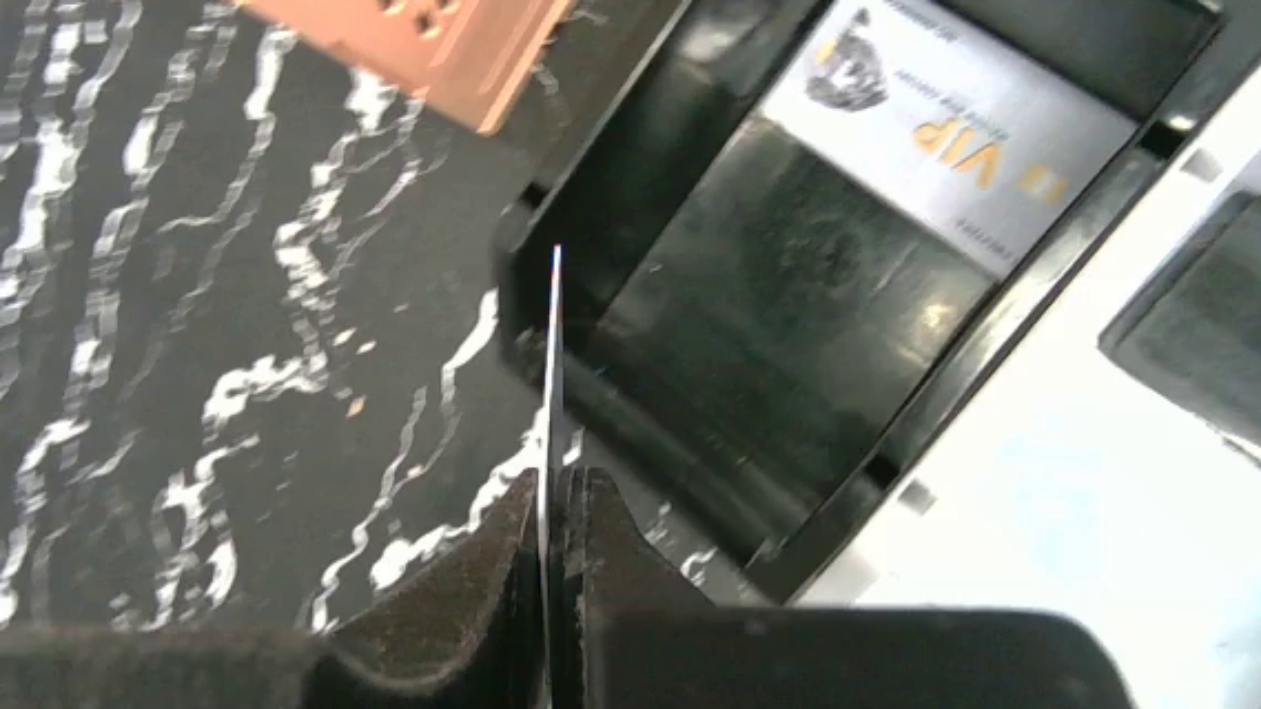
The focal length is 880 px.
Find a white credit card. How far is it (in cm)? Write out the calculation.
Location: (954, 127)
Edge pixels: (888, 202), (999, 42)
Apparent size = √((999 − 888)² + (202 − 42)²) = 195 px
Real size ≈ 5.5 cm
Depth = focal length × real size ÷ apparent size = 880 × 5.5 ÷ 195 = 24.8 cm
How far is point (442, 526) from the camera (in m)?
0.33
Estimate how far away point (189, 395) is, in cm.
38.0
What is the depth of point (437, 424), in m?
0.33
